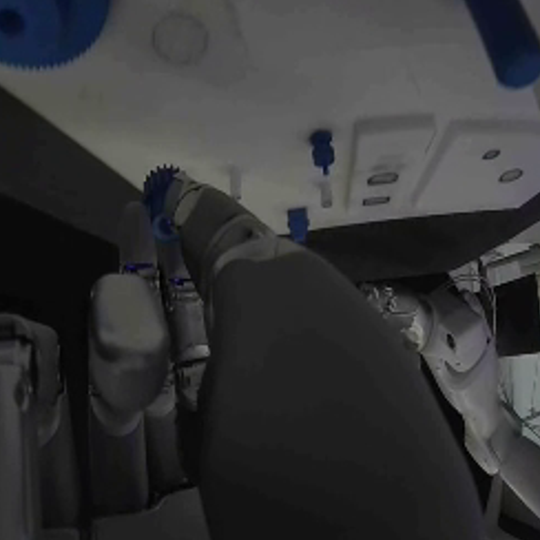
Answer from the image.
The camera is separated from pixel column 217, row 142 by 181 mm.
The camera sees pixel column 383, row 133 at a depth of 172 mm.
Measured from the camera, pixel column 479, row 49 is 114 mm away.
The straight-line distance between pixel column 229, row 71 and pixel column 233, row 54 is 10 mm.
